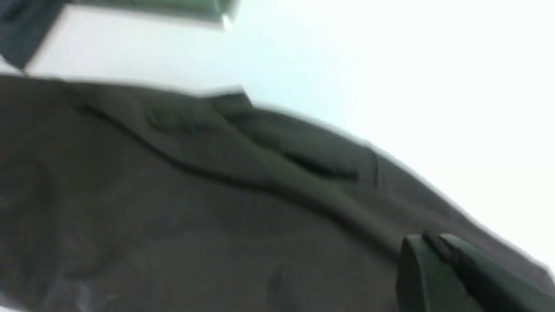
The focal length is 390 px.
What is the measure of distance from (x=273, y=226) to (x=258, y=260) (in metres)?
0.030

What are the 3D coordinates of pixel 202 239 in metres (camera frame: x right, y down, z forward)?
(-0.069, 0.064, 0.329)

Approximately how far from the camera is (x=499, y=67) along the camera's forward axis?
0.343 m

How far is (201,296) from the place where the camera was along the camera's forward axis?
0.312m

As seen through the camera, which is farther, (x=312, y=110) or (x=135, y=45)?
(x=135, y=45)

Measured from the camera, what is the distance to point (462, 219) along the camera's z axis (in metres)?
0.313

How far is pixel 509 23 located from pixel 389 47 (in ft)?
0.343

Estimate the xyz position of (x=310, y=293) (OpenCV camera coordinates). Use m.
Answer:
(0.020, 0.101, 0.306)

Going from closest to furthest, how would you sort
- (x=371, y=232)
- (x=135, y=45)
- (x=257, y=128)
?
(x=371, y=232)
(x=257, y=128)
(x=135, y=45)

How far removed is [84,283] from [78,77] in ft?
0.805

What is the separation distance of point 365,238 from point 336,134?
0.320 ft

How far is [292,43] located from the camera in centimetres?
39.7

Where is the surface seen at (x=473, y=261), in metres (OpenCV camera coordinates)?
(0.045, 0.024, 0.095)

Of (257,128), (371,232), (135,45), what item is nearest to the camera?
(371,232)

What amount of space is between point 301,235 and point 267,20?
0.229 m

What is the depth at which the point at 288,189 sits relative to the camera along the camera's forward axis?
33.2 centimetres

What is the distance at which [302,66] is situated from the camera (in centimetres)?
38.6

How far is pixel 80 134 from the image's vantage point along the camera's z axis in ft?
1.261

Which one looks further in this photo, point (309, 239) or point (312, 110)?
point (312, 110)

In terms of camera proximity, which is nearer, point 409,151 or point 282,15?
point 409,151

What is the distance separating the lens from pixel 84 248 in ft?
1.074

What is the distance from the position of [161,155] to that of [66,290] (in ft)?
0.440

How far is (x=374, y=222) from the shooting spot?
0.315m
